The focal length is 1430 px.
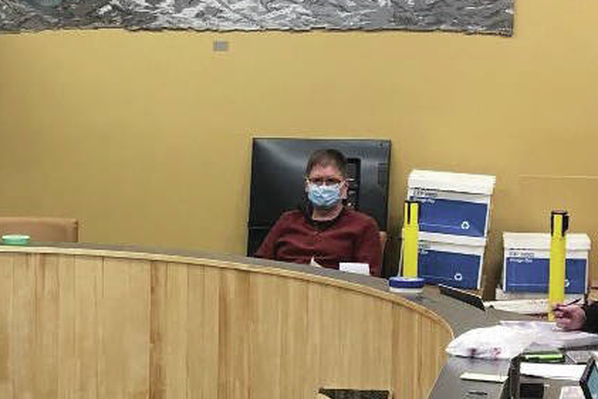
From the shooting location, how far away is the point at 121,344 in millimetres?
5770

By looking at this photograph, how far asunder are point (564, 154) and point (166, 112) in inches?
86.4

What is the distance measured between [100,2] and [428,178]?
2.13 meters

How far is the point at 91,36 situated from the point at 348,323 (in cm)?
352

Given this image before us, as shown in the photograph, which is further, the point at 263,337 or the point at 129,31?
the point at 129,31

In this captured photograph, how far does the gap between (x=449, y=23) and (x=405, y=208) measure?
980 mm

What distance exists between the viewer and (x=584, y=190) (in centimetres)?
722

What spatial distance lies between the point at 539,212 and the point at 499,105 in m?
0.59

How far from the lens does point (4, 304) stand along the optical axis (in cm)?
590

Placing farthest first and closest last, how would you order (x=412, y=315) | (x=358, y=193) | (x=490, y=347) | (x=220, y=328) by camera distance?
(x=358, y=193) > (x=220, y=328) > (x=412, y=315) > (x=490, y=347)

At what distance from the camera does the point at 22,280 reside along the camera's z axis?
5885 millimetres

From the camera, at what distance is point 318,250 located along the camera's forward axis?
6.33m

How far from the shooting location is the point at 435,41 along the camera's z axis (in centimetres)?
744

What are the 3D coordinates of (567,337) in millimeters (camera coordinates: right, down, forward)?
(817, 418, 4292)

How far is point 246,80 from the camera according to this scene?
777cm

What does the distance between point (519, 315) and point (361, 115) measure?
268 centimetres

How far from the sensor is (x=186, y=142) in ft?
26.0

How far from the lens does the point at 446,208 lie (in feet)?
23.6

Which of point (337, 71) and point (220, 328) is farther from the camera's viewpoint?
point (337, 71)

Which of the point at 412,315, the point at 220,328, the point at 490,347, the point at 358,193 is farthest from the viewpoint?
the point at 358,193

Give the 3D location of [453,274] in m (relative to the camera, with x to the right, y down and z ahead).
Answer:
(0.77, 0.37, 7.08)

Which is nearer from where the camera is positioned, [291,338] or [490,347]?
[490,347]

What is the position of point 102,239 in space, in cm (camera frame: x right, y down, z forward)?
(-110, 23, 816)
